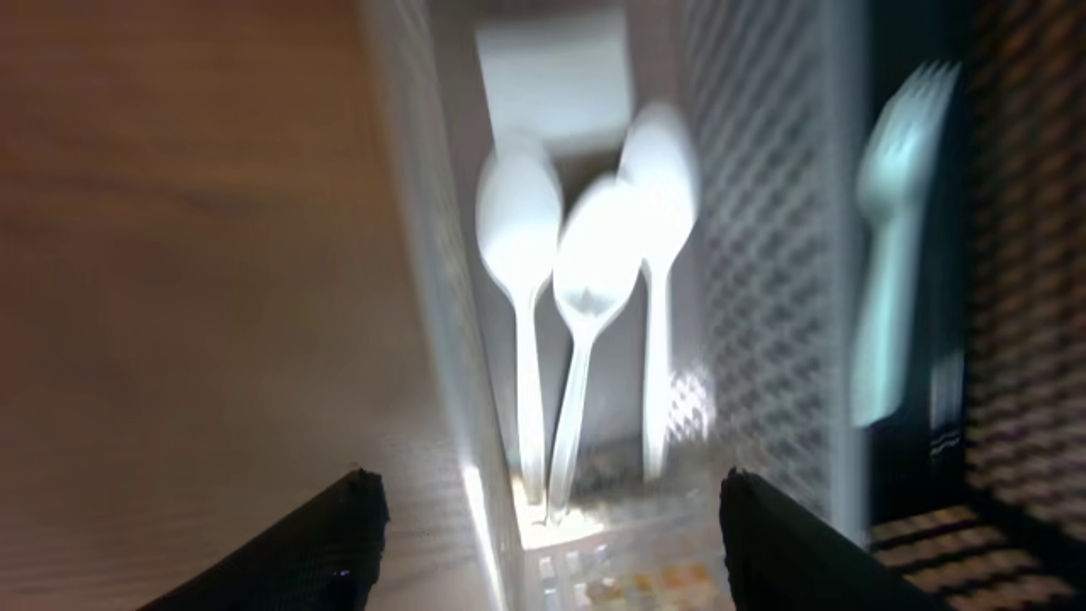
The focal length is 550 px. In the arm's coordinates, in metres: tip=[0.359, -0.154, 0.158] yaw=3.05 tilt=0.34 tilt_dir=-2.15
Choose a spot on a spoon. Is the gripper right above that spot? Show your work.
Spoon: at (518, 209)
Where the gripper would land: (487, 319)
Offset right in the picture ≈ 0.014 m
Offset up in the picture ≈ 0.052 m
Picture right, in the arm's axes = (cos(yaw), sin(yaw)) = (cos(3.05), sin(3.05)) = (-0.996, 0.091)
Picture up, in the arm's axes = (-sin(yaw), cos(yaw)) = (-0.091, -0.996)
Move = offset right * picture right + offset up * picture up = 0.014 * (-0.996, 0.091) + 0.052 * (-0.091, -0.996) = (-0.019, -0.051) m
Goal = tip + move = (0.359, -0.154) + (-0.019, -0.051) = (0.340, -0.205) m
Length of the move = sqrt((-0.019)^2 + (-0.051)^2) = 0.054 m
Lined up (within 0.02 m)? 0.054 >= 0.02, so no
